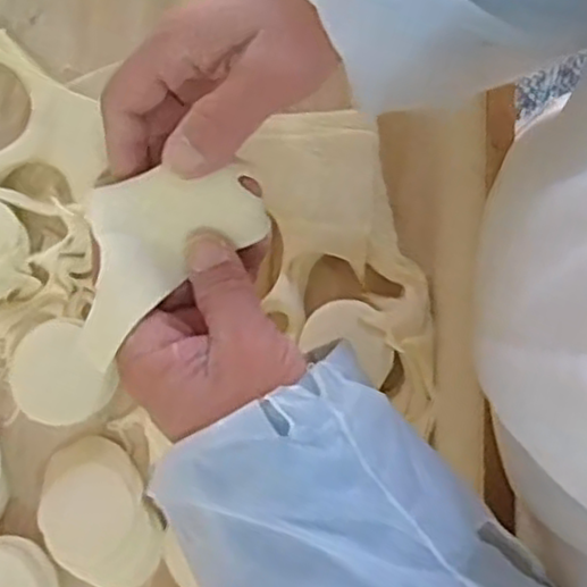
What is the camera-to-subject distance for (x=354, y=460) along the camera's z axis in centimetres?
28.8

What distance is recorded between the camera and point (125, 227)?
12.17 inches

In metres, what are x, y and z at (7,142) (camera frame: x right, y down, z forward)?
(-0.203, -0.107, 0.526)

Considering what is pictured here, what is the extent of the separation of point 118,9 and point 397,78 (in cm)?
31.6

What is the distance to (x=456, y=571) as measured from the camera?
0.959 feet

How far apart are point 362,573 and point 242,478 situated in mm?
51

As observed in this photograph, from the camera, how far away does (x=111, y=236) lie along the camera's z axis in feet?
0.998

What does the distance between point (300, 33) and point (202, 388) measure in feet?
0.458

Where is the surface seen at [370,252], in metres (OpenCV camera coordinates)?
(0.050, -0.029, 0.508)

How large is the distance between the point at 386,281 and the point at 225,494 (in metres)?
0.265

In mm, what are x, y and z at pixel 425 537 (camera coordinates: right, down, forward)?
(46, 85, 291)

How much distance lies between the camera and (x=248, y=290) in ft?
1.009

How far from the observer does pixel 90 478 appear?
0.495 metres

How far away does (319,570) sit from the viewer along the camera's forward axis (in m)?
0.281

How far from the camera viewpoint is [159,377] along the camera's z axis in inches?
11.61

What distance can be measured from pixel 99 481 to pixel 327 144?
0.259 metres

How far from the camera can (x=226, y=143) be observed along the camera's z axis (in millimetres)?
291

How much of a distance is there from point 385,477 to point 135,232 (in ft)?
0.441
